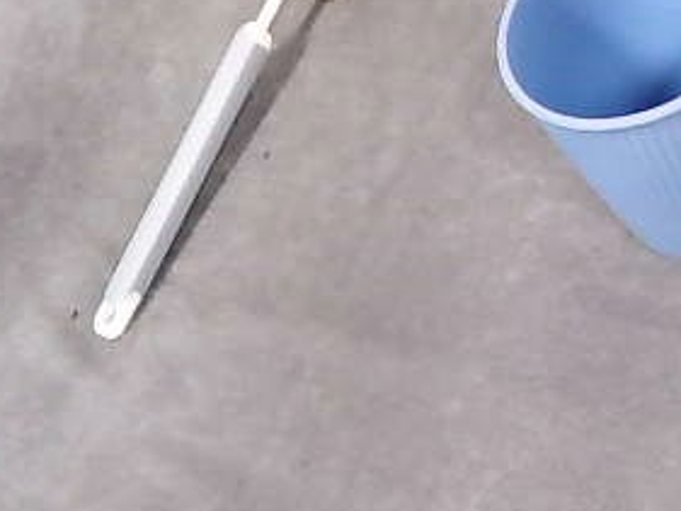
Q1. Tell me the distance from the camera to the point at column 245, row 209.
A1. 51.9 centimeters.

Q2. Report the depth value at the point at column 236, row 250.
A2. 51.1 centimeters.

Q3. Quick one: the point at column 335, row 299 or the point at column 645, row 427, which is farther out from the camera?
A3. The point at column 335, row 299.

